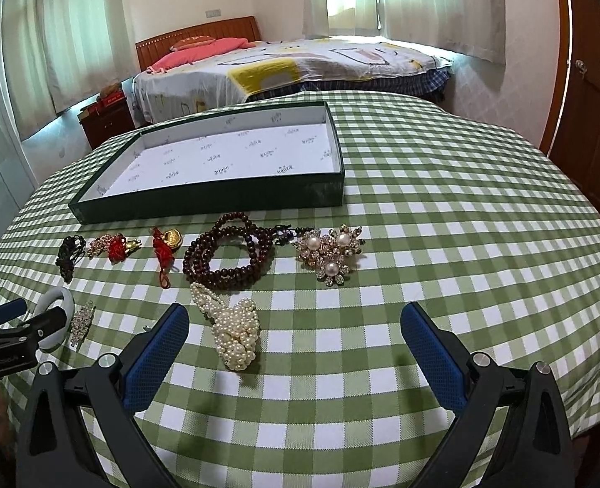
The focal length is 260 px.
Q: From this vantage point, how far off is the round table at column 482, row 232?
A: It's about 0.187 meters away.
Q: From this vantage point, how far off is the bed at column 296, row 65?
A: It's about 0.621 meters away.
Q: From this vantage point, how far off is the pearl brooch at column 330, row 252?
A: It's about 0.171 meters away.
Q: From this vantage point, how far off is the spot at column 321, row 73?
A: It's about 0.687 meters away.
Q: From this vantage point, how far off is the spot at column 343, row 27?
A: It's about 1.390 meters away.
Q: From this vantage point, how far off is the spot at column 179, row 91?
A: It's about 0.810 meters away.
